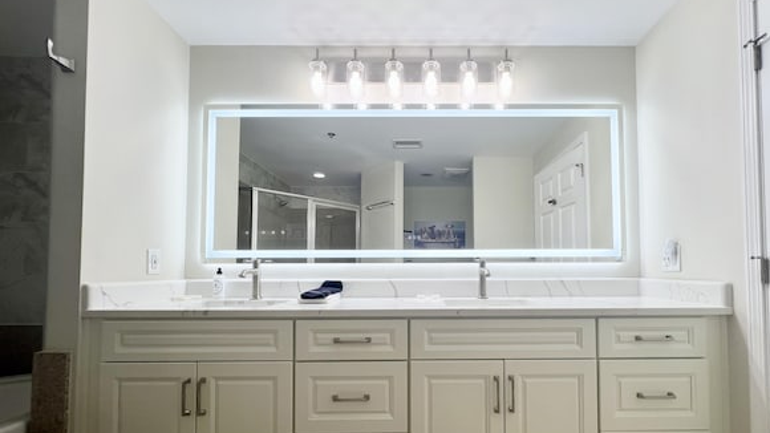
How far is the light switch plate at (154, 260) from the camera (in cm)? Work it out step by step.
Edge pixels: (154, 248), (153, 275)
True size ~ 12.2 cm
Size in the image = sqrt((154 - 153)**2 + (275 - 248)**2) = 27 px
Focal length ~ 420 px
Depth = focal length * true size / size in the image = 420 * 12.2 / 27 = 189.8 cm
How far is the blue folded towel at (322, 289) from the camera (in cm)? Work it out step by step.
Edge pixels: (300, 298), (342, 283)
True size ~ 22.2 cm
Size in the image = sqrt((342 - 300)**2 + (298 - 283)**2) = 45 px
Depth = focal length * true size / size in the image = 420 * 22.2 / 45 = 207.2 cm
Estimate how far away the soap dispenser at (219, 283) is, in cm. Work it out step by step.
Edge pixels: (218, 267), (218, 296)
True size ~ 14.6 cm
Size in the image = 296 - 267 = 29 px
Depth = focal length * true size / size in the image = 420 * 14.6 / 29 = 211.4 cm
